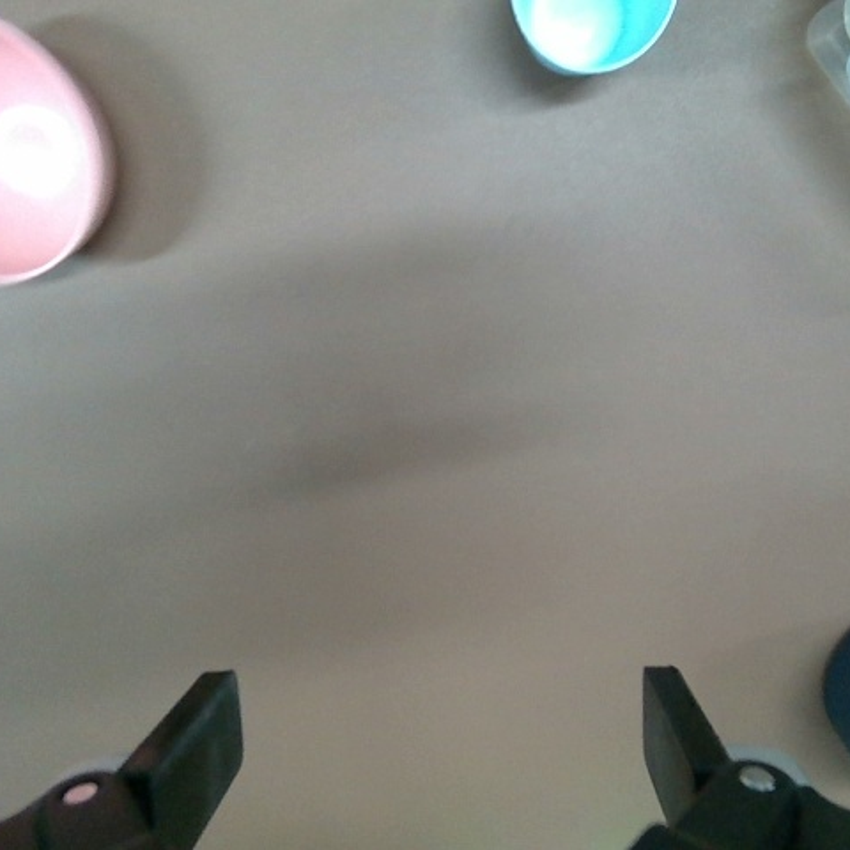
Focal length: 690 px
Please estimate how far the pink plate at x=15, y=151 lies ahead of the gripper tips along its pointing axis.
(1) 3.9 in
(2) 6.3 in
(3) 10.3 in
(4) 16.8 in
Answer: 3
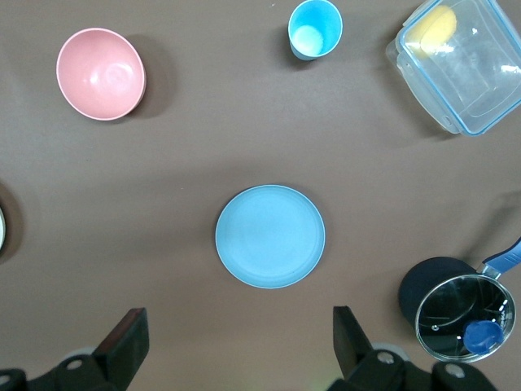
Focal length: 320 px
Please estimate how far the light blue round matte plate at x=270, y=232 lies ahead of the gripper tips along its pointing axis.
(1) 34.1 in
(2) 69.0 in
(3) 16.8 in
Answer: 3
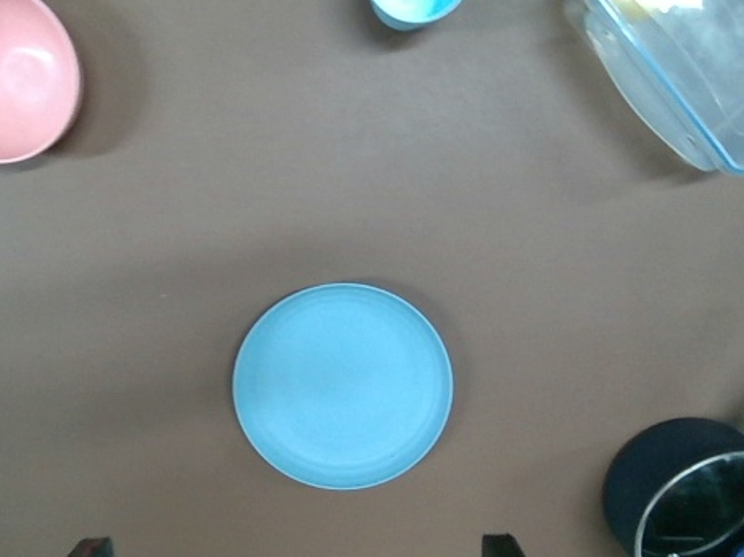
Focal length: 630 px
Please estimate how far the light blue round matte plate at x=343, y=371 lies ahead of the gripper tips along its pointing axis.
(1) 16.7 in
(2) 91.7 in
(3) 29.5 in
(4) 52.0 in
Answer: 1
